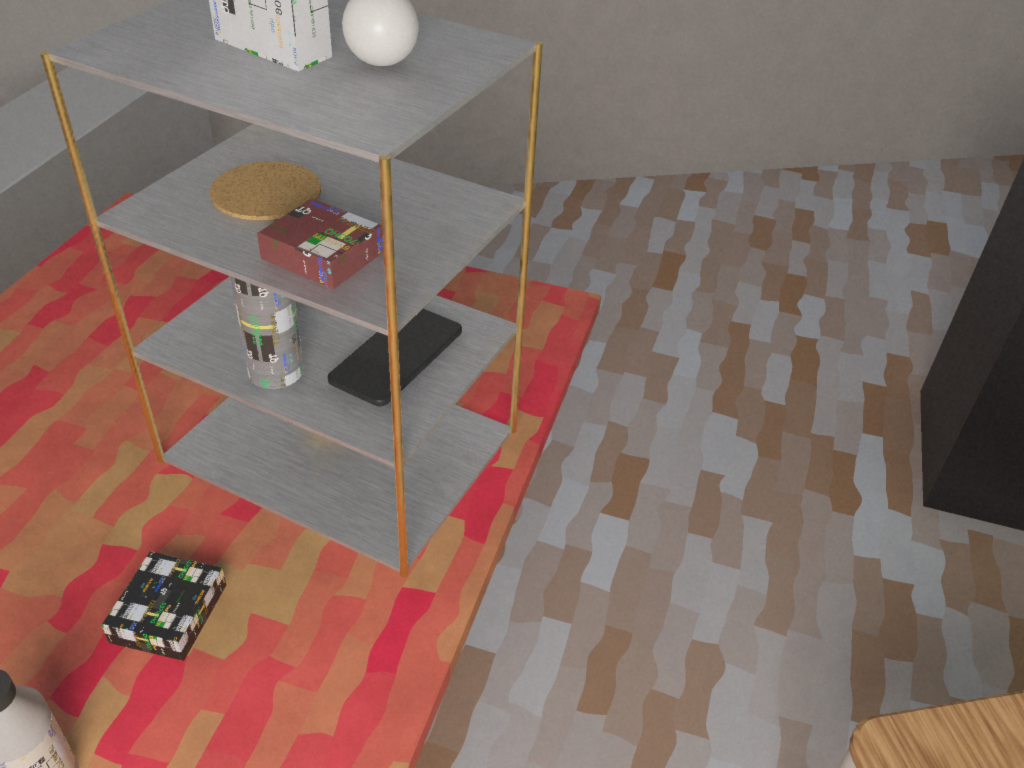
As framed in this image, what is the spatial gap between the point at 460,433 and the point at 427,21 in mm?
458

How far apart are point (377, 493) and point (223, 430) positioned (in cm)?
20.4

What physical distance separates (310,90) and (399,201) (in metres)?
0.188

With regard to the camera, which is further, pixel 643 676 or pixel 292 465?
pixel 643 676

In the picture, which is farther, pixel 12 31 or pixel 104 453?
pixel 12 31

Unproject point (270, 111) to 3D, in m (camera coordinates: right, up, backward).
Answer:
(-0.175, 0.197, -0.688)

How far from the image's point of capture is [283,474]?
3.395ft

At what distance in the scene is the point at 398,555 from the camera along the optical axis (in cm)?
96.0

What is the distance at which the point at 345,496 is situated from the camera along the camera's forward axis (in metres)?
1.015

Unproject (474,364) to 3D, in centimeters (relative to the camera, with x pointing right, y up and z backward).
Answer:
(-3.8, 2.0, -95.4)

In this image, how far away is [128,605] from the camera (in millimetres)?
872

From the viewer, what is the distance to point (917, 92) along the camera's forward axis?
10.183 ft

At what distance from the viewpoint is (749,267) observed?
8.998 ft

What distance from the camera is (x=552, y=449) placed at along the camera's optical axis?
7.063 ft

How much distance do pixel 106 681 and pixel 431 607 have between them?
0.975 feet

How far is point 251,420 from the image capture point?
1095 mm

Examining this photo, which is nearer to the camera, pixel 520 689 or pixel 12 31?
pixel 520 689

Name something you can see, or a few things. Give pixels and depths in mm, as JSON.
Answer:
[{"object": "box", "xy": [321, 243], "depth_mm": 785}, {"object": "phone", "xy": [415, 357], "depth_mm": 945}]
